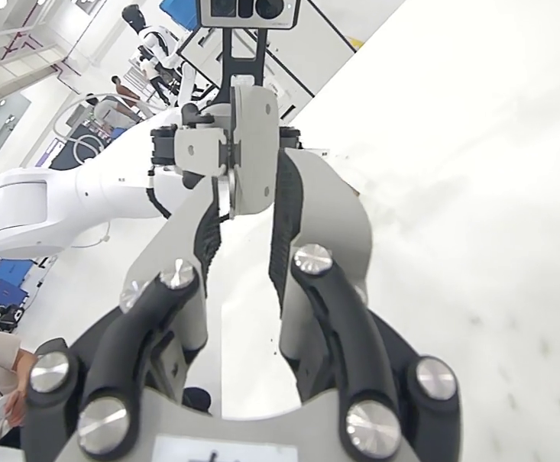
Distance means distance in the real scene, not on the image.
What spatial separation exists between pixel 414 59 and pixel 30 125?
20.992 ft

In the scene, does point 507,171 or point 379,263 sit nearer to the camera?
point 507,171

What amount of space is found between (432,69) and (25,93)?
649.8 centimetres

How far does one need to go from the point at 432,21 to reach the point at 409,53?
52mm

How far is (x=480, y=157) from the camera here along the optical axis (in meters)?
0.315

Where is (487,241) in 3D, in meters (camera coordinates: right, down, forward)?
(0.146, 0.006, 0.277)

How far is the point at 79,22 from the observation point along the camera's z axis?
513.9cm

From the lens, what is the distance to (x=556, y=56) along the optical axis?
0.302 metres

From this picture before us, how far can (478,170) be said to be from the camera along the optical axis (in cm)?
31.1

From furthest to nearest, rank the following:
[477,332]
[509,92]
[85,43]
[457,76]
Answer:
[85,43], [457,76], [509,92], [477,332]

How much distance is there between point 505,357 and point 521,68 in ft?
0.819

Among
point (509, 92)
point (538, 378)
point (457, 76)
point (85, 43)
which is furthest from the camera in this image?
point (85, 43)

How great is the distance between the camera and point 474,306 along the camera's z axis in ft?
0.858

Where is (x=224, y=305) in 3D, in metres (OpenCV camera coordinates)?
(-0.073, 0.101, 0.522)

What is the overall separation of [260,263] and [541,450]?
13.59 inches

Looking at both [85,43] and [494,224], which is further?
[85,43]

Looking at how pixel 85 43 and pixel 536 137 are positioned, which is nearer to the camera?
pixel 536 137

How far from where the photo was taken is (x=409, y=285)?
309mm

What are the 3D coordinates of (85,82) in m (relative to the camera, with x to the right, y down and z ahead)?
(-3.105, -2.423, 5.302)

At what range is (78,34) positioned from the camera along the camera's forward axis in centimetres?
518.4

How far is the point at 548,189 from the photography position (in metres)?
0.260

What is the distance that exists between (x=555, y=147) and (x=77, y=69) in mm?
6562

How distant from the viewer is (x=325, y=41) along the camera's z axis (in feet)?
7.629
